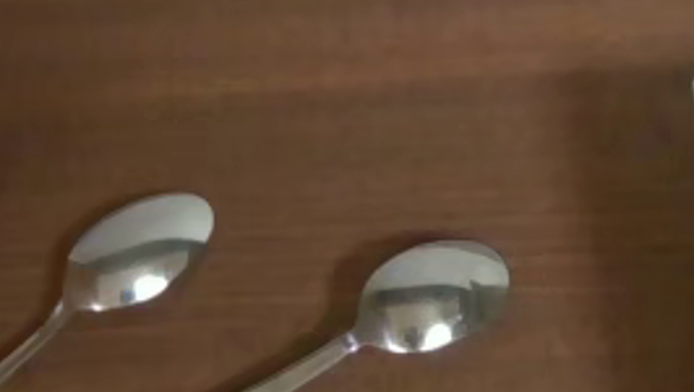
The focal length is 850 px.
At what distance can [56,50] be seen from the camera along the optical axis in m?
0.412

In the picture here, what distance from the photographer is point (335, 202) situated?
364 mm

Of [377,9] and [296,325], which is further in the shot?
[377,9]

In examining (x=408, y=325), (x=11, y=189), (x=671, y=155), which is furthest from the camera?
(x=11, y=189)

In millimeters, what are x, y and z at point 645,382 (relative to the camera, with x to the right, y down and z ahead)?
(116, 73, 318)

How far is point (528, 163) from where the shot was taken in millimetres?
359

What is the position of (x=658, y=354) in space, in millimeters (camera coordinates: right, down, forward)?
(122, 62, 321)

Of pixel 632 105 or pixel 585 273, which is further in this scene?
pixel 632 105

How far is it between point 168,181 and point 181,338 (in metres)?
0.070

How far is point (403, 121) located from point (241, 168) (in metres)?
0.073

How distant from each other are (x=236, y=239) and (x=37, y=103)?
117 mm

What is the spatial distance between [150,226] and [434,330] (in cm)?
12.7

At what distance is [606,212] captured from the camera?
34.6 cm

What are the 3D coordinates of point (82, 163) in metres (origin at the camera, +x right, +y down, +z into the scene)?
(-0.113, -0.014, 0.387)

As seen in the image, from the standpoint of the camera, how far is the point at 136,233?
0.363 m

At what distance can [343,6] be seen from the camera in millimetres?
402

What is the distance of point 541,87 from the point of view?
372 millimetres

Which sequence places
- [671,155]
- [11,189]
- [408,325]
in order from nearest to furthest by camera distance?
1. [408,325]
2. [671,155]
3. [11,189]

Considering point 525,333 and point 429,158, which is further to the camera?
point 429,158

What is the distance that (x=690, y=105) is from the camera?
0.359m

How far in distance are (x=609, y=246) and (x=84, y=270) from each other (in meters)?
0.212

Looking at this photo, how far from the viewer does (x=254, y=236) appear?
0.363 meters

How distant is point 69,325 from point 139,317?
28mm
